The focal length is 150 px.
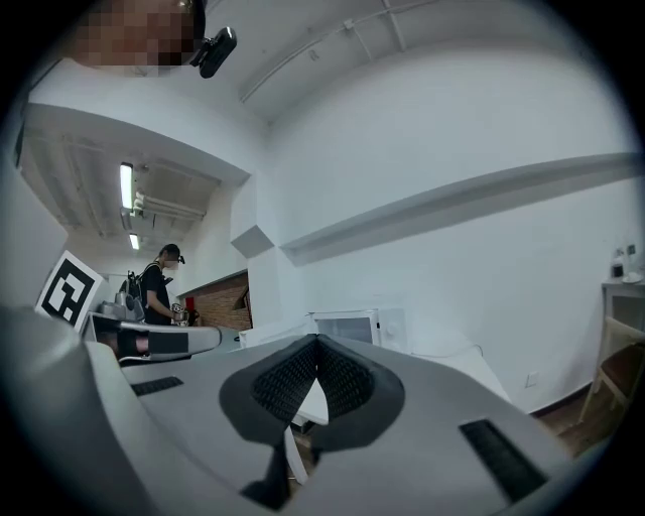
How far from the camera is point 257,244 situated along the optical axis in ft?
3.612

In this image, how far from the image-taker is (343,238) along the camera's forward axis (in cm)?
98.5

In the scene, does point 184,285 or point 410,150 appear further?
point 184,285

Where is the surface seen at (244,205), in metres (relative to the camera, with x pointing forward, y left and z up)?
(1.101, 0.618, 0.418)

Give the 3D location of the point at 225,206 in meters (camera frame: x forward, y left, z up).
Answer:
(1.862, 1.352, 0.720)

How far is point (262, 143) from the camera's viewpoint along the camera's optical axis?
4.208ft

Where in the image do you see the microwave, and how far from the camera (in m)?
(353, 328), 0.739 m

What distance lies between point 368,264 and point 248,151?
4.524 feet

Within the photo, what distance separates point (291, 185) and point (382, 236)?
2.450 feet

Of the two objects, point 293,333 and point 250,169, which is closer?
point 293,333

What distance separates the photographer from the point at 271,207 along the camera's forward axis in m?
1.122

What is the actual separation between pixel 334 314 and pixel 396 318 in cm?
27.2

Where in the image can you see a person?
(155,286)

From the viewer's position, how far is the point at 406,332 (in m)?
0.472

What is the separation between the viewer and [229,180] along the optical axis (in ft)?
3.659

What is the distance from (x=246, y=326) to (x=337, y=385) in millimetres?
1814

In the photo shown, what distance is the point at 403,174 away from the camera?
649 mm

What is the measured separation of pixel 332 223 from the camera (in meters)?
0.851
